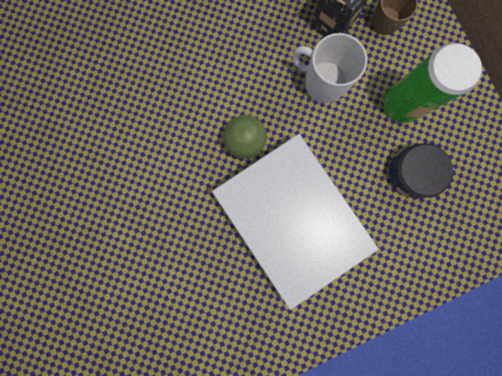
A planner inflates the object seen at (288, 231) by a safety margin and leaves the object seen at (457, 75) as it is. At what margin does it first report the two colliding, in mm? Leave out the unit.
154

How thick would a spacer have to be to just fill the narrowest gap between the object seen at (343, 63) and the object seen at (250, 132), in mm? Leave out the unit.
97

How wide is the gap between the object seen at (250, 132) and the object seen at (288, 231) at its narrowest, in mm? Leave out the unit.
11

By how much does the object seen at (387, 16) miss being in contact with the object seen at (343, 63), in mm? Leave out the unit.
84

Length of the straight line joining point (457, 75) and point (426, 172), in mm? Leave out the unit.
140

